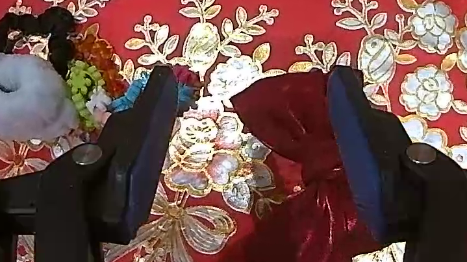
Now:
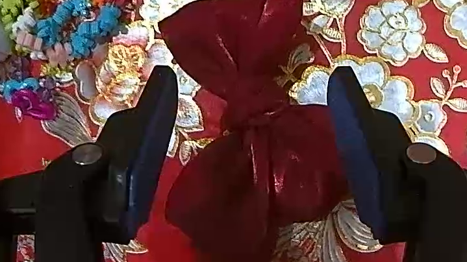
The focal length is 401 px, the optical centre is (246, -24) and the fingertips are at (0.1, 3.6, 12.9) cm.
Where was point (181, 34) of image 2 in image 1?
[251, 107]
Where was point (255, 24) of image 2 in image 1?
[317, 95]
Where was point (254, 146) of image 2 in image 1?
[326, 198]
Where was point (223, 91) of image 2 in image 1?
[295, 155]
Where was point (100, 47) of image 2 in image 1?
[172, 121]
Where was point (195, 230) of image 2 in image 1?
out of view
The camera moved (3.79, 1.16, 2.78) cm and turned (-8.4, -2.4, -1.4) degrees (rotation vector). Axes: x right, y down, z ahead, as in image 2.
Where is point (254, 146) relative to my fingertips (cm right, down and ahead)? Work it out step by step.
Same point in image 1: (326, 198)
Lens distortion: too large to triangulate
Depth ≈ 12.9 cm
Right of the camera ≈ 0.3 cm
Down from the camera ≈ 5.9 cm
From the fingertips = (right, down, depth) - fingertips = (0.3, 5.9, 12.9) - (0.1, 3.6, 12.9) = (0.2, 2.3, 0.0) cm
Between the fingers? no
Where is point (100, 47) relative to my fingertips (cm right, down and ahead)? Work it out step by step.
Same point in image 1: (172, 121)
Lens distortion: large, but it has little effect on this depth
Corrected for the turn = (172, 121) rotated by (8.4, 2.4, 1.4) degrees = (189, 55)
Parallax in x = 189 - 100 = 89 px
Pixels from centre = 189 - 246 = -57 px
Depth = (focal length × move right - pixels from centre × move ahead) / parallax = (401 × 3.79 - (-57) × 2.78) / 89 = (1519.79 - (-158.46)) / 89 = 1678.25 / 89 = 18.9 cm
Right of the camera ≈ -7.3 cm
Down from the camera ≈ 3.6 cm
From the fingertips = (right, down, depth) - fingertips = (-7.3, 3.6, 18.9) - (0.1, 3.6, 12.9) = (-7.4, 0.0, 6.0) cm
Between the fingers? no
